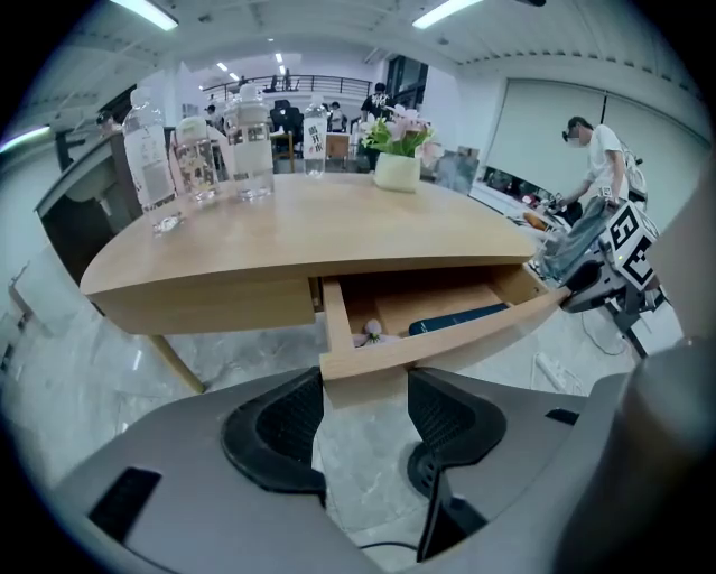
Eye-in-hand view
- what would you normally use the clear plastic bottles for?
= they're normally used for holding drinks like water.
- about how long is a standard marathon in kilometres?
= about 42 km
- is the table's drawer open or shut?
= the drawer is pulled open.
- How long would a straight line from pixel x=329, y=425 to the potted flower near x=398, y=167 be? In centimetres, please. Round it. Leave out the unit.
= 64
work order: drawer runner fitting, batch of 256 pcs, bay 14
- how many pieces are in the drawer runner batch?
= 256 pcs
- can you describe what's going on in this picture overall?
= it's a fisheye view from a gripper facing a light wooden table in a bright indoor room. clear bottles and a plant are on the table, and there's a drawer at the front. a person in a white t-shirt stands off to the right, with more people in the background.
